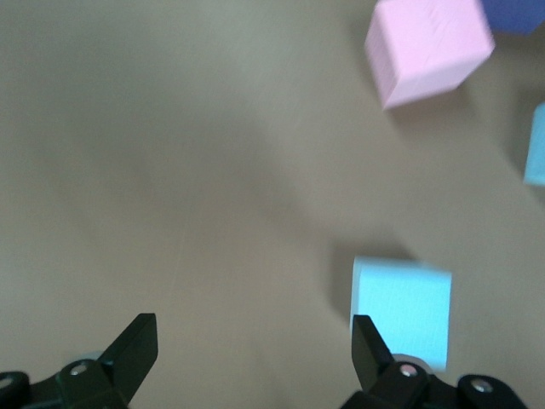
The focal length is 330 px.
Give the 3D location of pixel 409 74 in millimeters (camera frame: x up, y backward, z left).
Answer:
(95, -232, -95)

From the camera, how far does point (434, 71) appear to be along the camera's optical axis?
9.23 inches

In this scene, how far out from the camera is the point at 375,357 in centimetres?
11.6

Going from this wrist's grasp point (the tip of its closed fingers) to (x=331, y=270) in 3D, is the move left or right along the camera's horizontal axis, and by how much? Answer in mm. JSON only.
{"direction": "right", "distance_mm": 60}

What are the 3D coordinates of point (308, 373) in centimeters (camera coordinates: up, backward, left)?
(-14.6, -29.1, -3.0)

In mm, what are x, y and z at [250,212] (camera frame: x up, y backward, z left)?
(-4, -302, 22)

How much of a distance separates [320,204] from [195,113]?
0.478 ft

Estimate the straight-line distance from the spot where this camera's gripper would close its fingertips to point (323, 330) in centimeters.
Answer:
14.4

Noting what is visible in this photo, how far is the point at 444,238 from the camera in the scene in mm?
278

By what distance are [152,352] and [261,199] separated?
177 mm

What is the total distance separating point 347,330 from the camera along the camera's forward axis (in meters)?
0.287

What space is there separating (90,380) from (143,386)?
25.4 centimetres

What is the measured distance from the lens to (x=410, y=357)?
0.214 metres

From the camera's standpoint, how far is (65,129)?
0.331 metres

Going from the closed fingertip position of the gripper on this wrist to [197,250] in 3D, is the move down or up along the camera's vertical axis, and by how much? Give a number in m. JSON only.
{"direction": "up", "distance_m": 0.023}

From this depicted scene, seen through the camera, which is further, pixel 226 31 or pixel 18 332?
pixel 18 332

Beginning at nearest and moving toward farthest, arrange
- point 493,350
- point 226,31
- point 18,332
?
point 493,350 < point 226,31 < point 18,332

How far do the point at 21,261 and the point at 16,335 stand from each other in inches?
2.96

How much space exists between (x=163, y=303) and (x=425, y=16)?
1.044 feet

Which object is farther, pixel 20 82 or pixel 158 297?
pixel 20 82

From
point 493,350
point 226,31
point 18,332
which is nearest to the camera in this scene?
point 493,350

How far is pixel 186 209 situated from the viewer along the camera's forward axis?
311 millimetres

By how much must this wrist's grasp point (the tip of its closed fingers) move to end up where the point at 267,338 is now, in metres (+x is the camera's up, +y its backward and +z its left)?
(-0.055, -0.133, -0.004)

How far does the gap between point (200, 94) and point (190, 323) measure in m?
0.216

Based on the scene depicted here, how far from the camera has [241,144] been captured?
305 millimetres

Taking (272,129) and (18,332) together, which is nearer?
(272,129)

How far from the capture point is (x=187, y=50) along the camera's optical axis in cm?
31.5
